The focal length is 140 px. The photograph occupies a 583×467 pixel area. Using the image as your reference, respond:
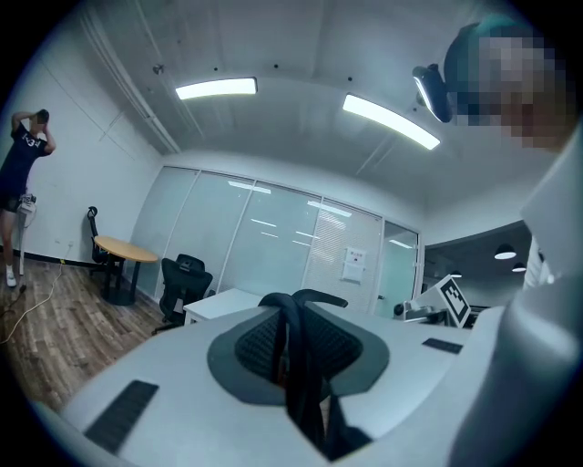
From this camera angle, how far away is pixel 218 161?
211.7 centimetres

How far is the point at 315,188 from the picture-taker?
2084 millimetres

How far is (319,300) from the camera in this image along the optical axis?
64.0 centimetres

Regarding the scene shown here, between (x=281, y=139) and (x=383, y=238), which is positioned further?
(x=281, y=139)

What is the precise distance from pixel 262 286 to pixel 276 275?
9.50 inches

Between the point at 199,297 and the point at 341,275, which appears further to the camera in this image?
the point at 341,275

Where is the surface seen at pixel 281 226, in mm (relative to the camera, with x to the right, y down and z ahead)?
(-154, -115, 1909)

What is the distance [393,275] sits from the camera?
7.191 ft

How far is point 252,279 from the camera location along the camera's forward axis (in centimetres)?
173.6

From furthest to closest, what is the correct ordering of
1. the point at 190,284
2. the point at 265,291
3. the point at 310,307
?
the point at 265,291
the point at 190,284
the point at 310,307

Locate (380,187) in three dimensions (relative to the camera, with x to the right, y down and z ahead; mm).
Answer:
(1605, -863, 2168)

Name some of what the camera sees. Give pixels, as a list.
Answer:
- black strap (298,374)

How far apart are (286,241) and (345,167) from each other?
1.67 m

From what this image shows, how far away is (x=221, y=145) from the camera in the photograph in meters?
2.20

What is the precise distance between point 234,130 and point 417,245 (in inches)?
165.54

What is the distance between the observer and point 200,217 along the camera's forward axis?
1.88m

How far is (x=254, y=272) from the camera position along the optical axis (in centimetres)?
175.8

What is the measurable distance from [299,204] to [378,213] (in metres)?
1.33
